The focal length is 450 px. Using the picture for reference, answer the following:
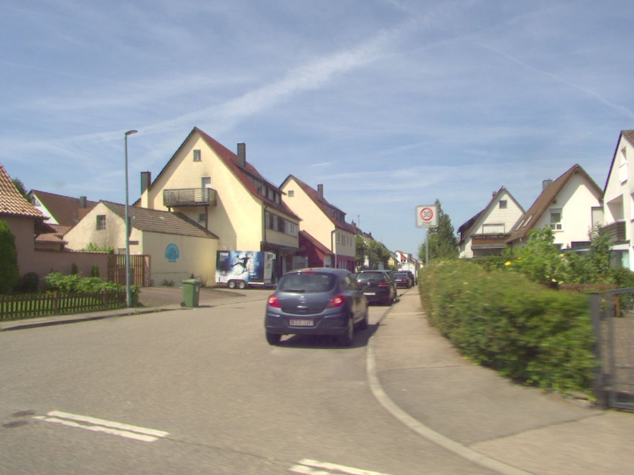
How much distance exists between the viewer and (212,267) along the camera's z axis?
114 feet

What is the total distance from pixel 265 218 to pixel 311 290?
2724 centimetres

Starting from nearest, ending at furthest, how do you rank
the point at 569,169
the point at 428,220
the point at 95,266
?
the point at 428,220 < the point at 95,266 < the point at 569,169

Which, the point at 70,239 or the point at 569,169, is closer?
the point at 70,239

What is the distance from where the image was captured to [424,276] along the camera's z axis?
1125 centimetres

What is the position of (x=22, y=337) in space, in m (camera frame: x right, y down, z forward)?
(-6.55, 2.14, 10.33)

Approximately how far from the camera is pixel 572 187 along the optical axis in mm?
34062

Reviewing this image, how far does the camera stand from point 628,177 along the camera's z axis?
23193 mm

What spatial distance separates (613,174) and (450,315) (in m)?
24.9

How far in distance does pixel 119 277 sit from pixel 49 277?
6788 mm

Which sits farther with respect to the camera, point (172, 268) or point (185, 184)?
point (185, 184)

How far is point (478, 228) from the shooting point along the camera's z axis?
4518cm

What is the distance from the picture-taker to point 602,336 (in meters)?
4.31

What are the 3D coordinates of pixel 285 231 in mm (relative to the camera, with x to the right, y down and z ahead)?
(-2981, -571, 43443)

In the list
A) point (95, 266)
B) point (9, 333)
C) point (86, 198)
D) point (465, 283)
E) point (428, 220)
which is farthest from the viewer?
point (86, 198)

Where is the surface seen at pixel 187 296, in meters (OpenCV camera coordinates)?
(-5.27, 2.33, 18.61)

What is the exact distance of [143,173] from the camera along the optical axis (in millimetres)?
36705

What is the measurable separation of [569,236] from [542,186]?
1081 centimetres

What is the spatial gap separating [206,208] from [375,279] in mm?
20617

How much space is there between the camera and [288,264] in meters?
42.7

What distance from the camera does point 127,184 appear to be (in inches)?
663

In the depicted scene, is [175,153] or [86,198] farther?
[86,198]

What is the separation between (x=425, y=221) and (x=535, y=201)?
3551cm
